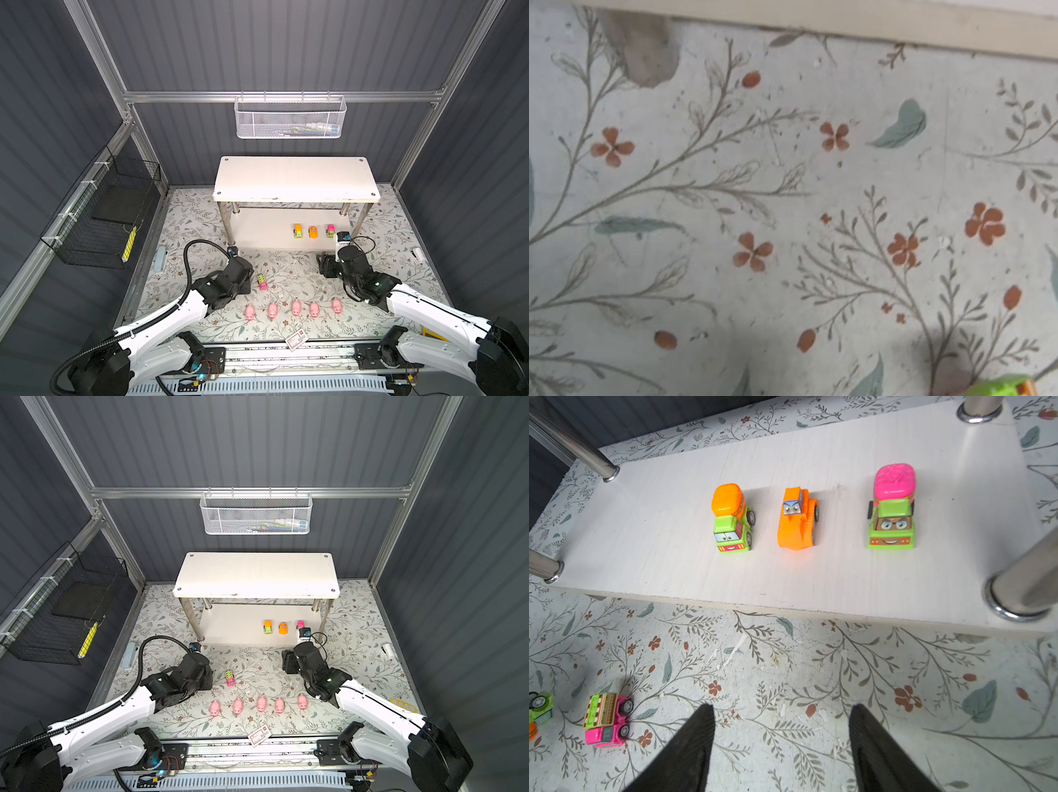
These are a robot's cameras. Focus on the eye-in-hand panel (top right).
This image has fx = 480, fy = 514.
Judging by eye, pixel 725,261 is seven inches from the camera.
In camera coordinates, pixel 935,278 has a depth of seven inches.
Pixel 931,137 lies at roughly eight inches from the camera.
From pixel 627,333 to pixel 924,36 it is five inches.
